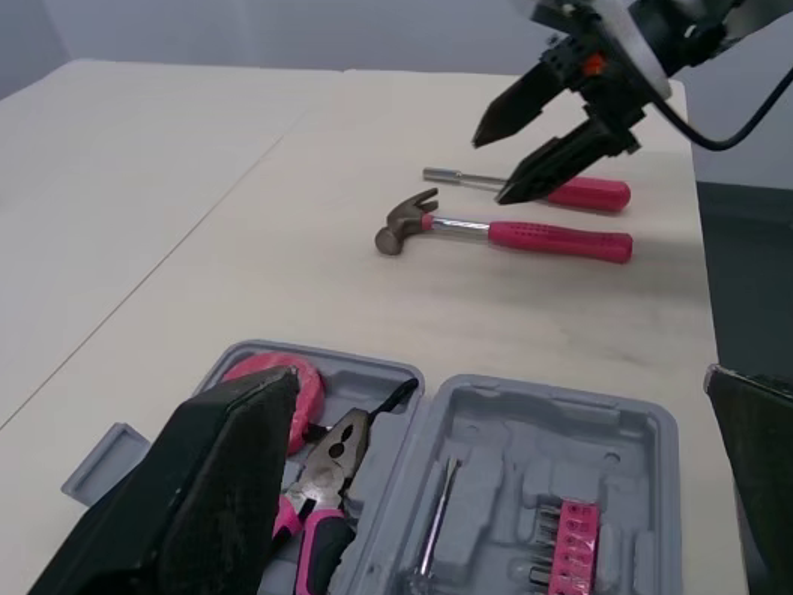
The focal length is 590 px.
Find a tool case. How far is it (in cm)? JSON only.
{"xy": [533, 445], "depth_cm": 29.2}
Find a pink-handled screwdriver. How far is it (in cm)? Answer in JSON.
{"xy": [593, 194], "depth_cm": 44.3}
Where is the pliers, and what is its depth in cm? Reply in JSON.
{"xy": [310, 502], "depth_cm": 26.9}
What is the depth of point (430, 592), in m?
0.24
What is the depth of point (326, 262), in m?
0.42
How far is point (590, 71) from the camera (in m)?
0.31
